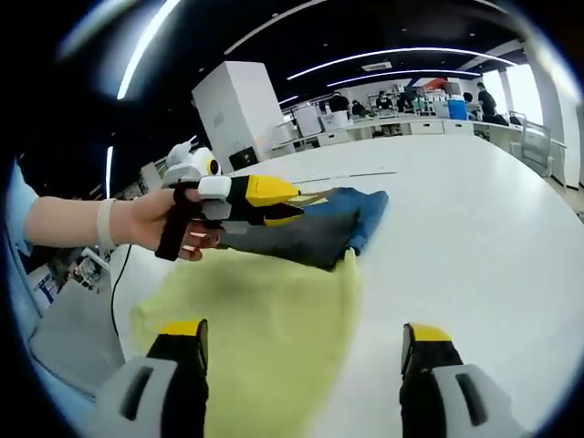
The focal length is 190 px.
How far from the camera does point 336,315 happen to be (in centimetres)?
14.8

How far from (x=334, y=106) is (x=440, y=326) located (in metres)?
4.453

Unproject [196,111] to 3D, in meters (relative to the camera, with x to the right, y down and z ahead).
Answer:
(-2.137, -2.466, 2.866)

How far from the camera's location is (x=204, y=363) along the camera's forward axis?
0.073 meters

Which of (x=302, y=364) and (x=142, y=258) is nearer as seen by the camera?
(x=302, y=364)

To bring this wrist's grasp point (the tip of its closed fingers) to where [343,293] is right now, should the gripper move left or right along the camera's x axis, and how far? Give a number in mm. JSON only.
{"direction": "right", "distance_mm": 26}

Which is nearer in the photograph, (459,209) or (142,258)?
(459,209)

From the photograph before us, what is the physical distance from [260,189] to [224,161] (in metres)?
3.266

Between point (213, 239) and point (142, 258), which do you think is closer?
point (213, 239)

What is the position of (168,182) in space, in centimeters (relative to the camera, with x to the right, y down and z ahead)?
(-16.8, -6.4, 19.2)

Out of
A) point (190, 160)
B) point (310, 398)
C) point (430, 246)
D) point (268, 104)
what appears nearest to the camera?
point (310, 398)

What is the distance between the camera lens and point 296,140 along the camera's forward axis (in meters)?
2.347

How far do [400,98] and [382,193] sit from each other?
6.023m

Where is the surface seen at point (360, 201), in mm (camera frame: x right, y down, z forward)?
(92, -51, 291)

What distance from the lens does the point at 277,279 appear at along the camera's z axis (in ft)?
0.690

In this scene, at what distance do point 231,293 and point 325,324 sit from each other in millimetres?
125

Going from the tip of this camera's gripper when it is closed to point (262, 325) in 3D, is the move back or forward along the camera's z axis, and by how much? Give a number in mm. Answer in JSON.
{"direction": "forward", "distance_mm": 34}

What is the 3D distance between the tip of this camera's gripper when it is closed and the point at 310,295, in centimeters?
5.0

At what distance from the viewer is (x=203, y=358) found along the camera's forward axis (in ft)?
0.243

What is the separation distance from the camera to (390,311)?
0.443ft

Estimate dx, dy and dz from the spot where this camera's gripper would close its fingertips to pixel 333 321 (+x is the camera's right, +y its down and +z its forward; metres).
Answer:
(0.014, 0.016, 0.017)

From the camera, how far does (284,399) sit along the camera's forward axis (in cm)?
9.7

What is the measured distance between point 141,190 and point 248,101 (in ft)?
14.633

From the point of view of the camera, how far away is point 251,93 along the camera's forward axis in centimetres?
234.6

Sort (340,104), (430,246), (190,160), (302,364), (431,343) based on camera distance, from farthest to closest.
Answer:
(340,104), (190,160), (430,246), (302,364), (431,343)

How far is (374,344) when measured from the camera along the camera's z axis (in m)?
0.117

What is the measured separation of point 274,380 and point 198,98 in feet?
12.425
